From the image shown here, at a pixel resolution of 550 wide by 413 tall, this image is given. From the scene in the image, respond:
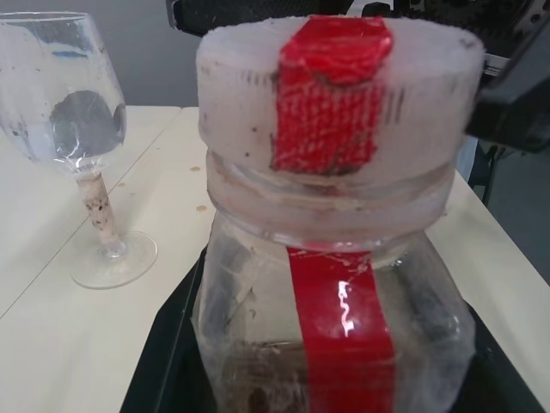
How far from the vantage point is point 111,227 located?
0.871ft

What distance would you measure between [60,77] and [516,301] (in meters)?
0.328

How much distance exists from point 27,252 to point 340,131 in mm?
327

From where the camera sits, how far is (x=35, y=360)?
0.210m

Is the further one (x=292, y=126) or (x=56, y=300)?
(x=56, y=300)

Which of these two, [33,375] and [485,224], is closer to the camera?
[33,375]

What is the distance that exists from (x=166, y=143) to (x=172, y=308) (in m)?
0.436

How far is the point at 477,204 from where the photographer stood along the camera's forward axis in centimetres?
34.3

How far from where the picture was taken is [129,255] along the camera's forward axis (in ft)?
0.934

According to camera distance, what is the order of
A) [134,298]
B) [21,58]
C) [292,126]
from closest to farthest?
[292,126] → [21,58] → [134,298]

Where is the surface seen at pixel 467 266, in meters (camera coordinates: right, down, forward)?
(0.153, 0.047, 0.271)

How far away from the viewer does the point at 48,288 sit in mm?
258

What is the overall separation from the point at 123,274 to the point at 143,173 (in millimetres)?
166

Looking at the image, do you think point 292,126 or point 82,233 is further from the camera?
point 82,233

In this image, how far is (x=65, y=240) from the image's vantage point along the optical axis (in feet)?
0.997

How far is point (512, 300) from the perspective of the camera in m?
0.241

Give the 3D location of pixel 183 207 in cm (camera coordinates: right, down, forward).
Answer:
(-9.3, 0.1, 34.1)

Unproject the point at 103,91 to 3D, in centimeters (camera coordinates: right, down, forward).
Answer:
(-10.4, -7.0, 20.4)

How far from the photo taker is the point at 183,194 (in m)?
0.361

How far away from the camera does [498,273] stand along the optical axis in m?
0.264

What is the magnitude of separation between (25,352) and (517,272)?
353 millimetres

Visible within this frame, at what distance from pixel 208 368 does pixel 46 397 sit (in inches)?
7.54

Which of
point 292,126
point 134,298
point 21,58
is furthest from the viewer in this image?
point 134,298
